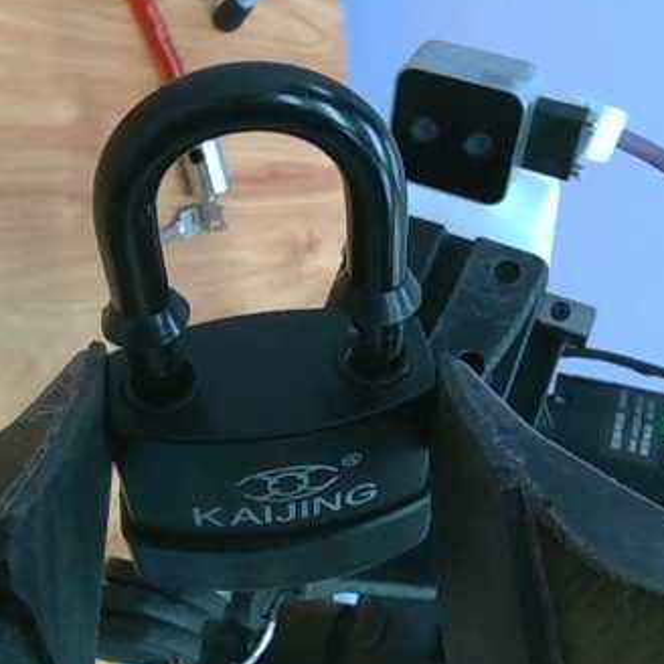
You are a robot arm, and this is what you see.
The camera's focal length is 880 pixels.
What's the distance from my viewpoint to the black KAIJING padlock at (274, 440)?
125 mm from the camera.

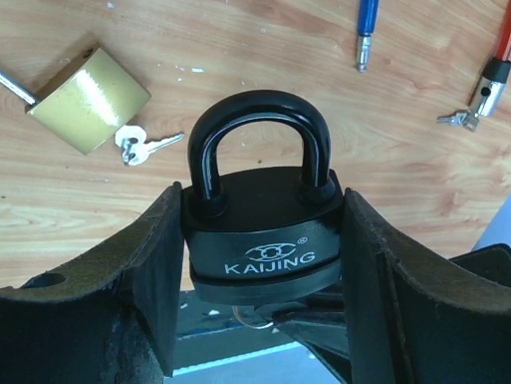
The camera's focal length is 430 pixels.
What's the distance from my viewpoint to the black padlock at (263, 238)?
127 mm from the camera.

